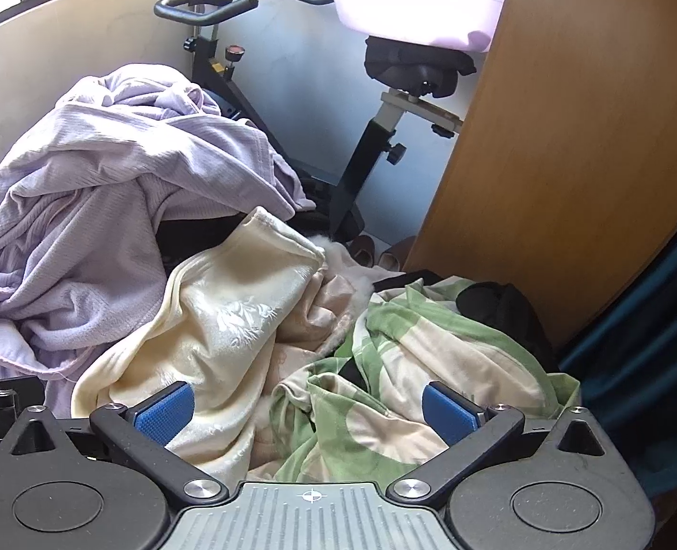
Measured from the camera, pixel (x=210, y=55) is 97.3 cm away.
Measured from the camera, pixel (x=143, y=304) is 32.0 cm away.
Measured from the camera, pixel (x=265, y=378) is 36.6 cm away.
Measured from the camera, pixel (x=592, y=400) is 49.9 cm away.
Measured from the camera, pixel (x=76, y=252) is 29.8 cm away.
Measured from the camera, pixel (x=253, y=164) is 41.3 cm away.
